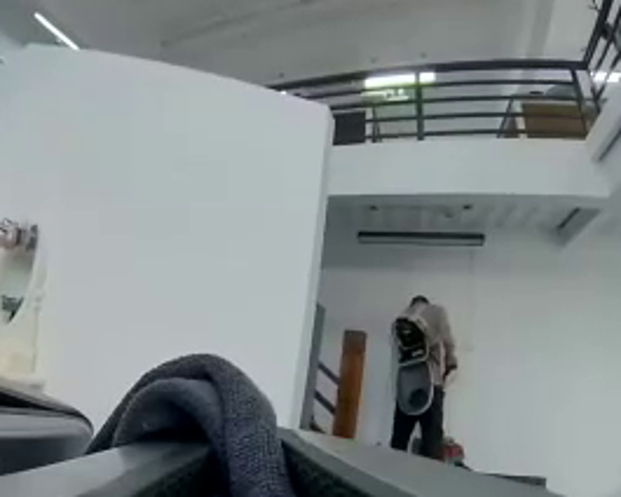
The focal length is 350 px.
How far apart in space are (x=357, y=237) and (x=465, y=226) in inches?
45.61

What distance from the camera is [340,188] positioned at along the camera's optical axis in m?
3.121

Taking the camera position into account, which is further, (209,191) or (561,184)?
(561,184)

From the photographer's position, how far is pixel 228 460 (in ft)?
0.293

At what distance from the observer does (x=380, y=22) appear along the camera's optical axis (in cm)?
351.2

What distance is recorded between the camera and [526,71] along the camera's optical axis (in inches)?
122.87

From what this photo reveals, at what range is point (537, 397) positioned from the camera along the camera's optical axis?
320.9 cm

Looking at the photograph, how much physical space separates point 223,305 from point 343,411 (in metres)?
1.811

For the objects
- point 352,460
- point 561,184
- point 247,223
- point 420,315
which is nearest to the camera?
point 352,460

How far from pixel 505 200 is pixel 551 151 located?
0.577 meters

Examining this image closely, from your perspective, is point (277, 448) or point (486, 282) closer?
point (277, 448)

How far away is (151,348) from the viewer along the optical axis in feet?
3.983

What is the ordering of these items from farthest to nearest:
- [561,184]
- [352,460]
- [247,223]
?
[561,184], [247,223], [352,460]

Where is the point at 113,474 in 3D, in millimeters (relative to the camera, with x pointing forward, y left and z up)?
(64, 44, -52)

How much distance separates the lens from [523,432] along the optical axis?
314.4cm

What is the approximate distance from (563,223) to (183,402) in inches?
169.48

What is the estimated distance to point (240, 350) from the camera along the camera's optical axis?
113.5 centimetres

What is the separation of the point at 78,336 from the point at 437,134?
332.1 centimetres

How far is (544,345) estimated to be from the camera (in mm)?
3338

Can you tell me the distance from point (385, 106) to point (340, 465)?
150.62 inches

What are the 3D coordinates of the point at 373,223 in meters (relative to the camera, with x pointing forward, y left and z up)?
(3.932, -0.701, 0.272)

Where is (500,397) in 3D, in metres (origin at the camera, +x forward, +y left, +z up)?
(3.325, -1.977, -1.481)

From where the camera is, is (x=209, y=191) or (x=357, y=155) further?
(x=357, y=155)
